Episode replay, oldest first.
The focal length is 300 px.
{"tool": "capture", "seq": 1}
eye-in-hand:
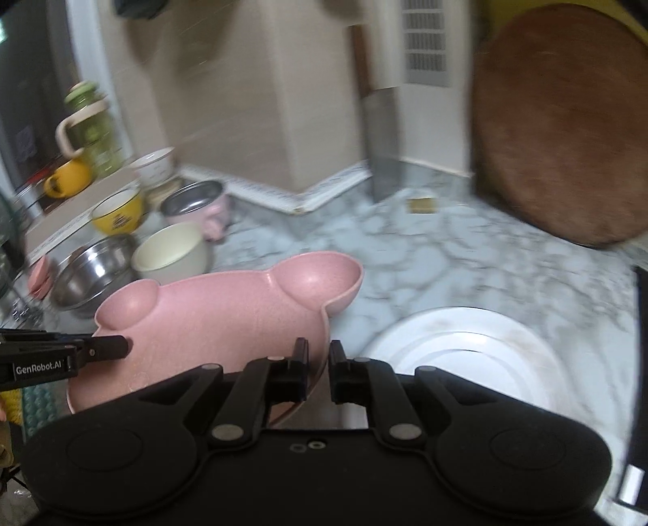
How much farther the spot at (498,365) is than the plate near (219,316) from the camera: 0.042m.
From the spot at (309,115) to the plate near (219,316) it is 0.293m.
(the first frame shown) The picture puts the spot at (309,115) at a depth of 0.359m.
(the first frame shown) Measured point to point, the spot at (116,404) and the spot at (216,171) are 0.556m apart.
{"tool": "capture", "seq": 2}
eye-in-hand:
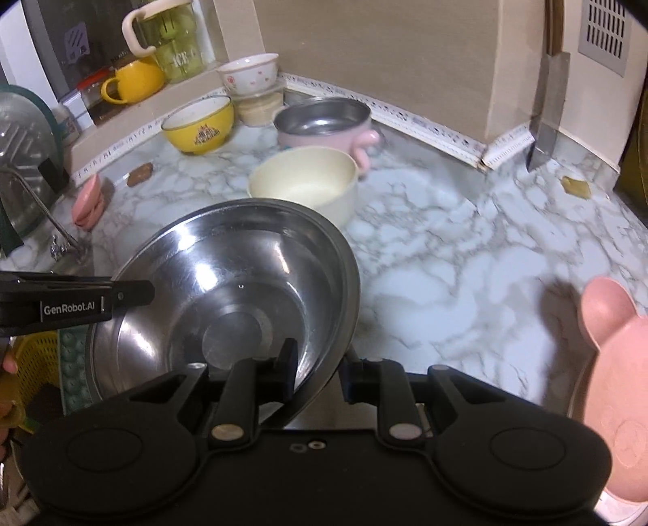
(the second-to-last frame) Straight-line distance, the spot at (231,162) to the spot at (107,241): 0.276m.
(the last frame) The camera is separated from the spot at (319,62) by 0.400m.
